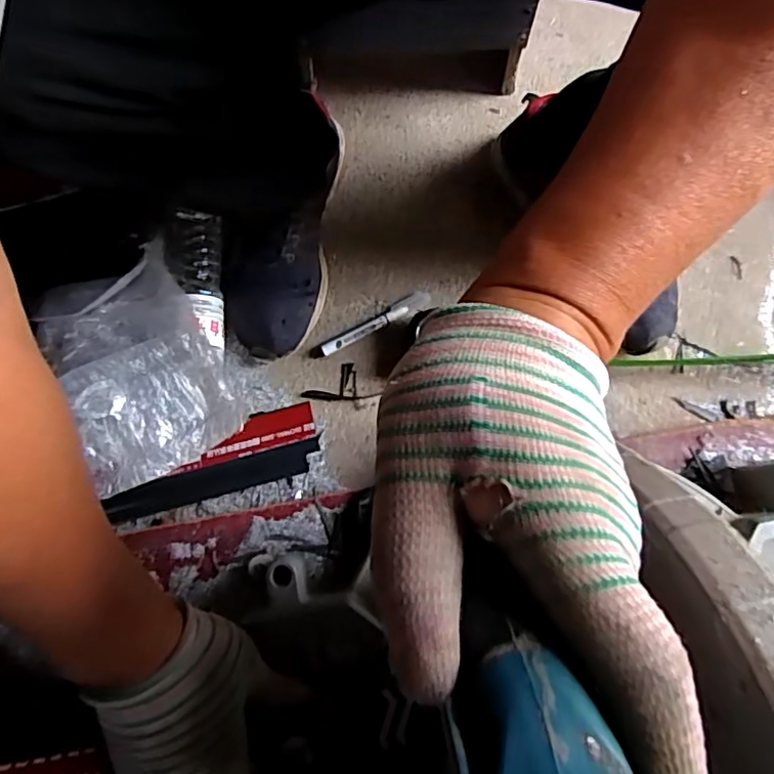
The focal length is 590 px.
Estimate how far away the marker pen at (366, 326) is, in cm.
61.1
